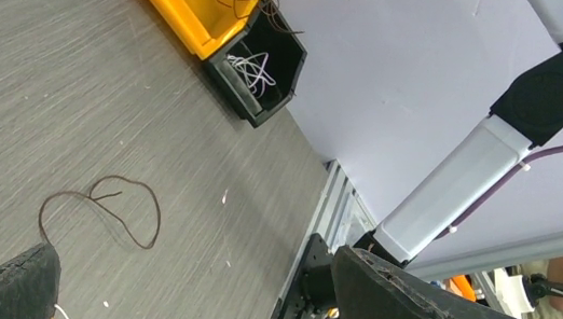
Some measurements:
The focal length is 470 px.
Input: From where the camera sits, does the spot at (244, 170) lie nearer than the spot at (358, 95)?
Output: Yes.
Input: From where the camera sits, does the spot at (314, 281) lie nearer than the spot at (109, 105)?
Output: No.
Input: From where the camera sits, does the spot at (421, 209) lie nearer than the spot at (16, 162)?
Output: No.
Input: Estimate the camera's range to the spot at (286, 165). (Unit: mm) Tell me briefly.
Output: It's roughly 766 mm from the lens.
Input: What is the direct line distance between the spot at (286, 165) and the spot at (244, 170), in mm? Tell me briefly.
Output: I get 122 mm.
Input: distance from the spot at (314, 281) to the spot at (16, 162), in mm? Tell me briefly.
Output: My estimate is 427 mm.
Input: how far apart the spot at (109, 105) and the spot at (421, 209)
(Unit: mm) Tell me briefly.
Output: Roughly 376 mm.
